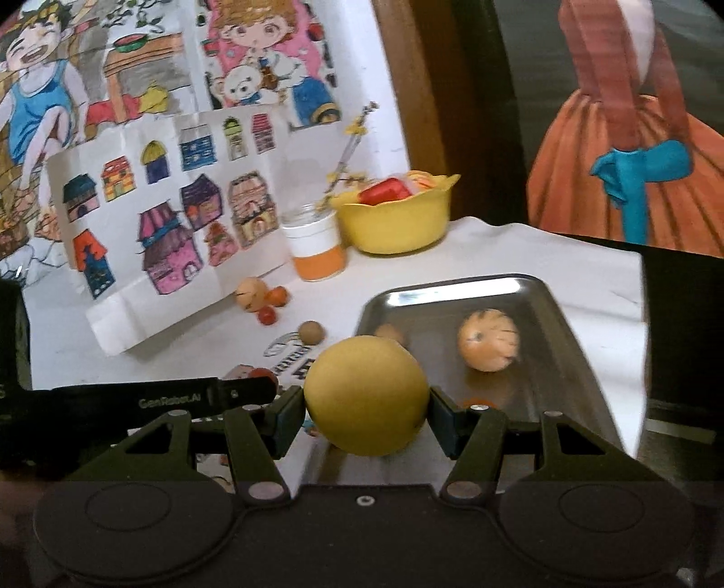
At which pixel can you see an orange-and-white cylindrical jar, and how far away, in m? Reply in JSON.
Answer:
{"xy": [316, 251], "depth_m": 0.488}

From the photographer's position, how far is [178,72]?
0.318 m

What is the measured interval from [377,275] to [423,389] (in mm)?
374

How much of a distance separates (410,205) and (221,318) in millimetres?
312

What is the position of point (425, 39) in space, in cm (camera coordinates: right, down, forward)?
(11.3, -51.5, 47.6)

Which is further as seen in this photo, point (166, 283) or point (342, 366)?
point (166, 283)

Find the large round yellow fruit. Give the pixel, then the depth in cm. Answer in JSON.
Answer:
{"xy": [367, 395], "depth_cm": 11.9}

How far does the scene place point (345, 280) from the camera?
1.641ft

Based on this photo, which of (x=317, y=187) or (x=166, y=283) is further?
(x=317, y=187)

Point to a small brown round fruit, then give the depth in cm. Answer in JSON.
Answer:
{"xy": [312, 333], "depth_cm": 35.9}

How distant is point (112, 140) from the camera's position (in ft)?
0.923

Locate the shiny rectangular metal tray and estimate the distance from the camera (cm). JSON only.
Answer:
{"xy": [557, 335], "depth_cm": 27.0}

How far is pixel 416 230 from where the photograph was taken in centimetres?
49.3

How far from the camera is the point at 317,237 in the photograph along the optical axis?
0.477 m

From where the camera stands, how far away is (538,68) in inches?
20.60

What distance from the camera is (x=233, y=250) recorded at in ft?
1.464

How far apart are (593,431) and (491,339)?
0.352ft

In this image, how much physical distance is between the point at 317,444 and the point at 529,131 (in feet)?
2.493

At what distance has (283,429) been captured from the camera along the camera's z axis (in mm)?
103

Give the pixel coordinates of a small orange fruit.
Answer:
(478, 401)

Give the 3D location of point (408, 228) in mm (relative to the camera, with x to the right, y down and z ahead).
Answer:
(64, -125, 488)

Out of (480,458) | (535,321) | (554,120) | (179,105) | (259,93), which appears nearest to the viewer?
(480,458)

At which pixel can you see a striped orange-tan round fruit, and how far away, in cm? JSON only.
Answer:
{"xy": [488, 339], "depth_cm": 25.1}
